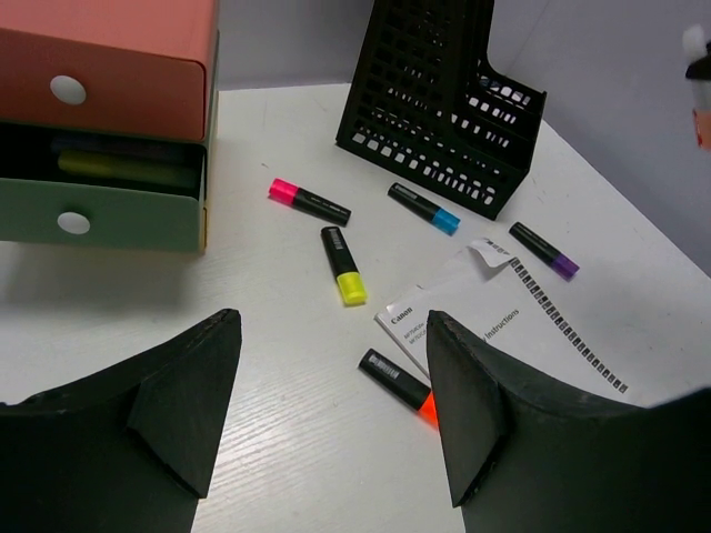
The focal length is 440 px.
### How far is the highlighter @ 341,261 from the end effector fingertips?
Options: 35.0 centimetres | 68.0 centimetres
35.0 centimetres

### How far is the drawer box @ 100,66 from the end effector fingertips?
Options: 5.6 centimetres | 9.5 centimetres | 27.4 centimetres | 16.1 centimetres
27.4 centimetres

